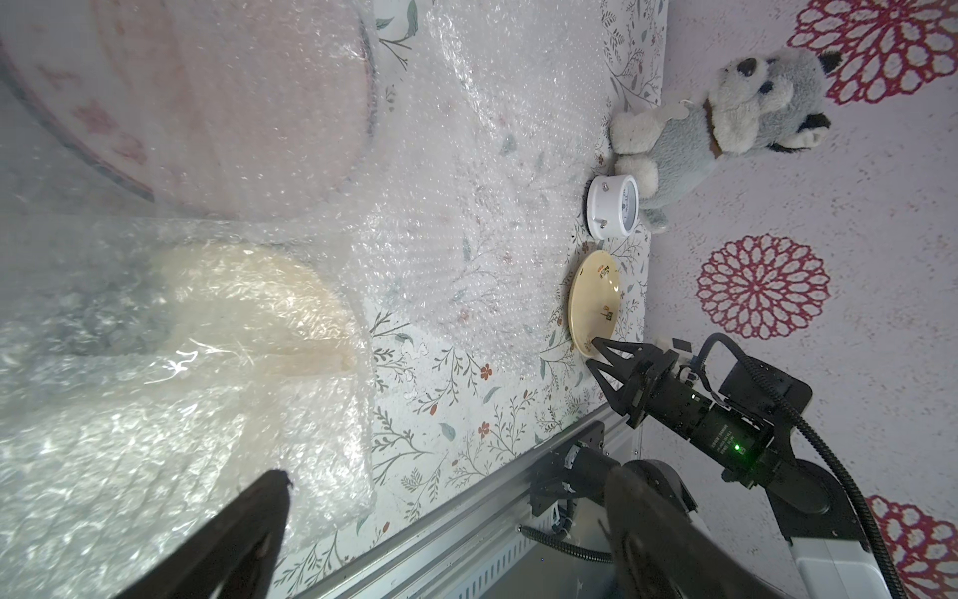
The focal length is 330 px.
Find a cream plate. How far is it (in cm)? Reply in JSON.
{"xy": [594, 296], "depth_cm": 49.6}
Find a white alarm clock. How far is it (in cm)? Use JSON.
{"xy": [613, 194], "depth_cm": 45.9}
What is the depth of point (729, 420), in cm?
37.6
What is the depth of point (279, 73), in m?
0.206
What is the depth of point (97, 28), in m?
0.155
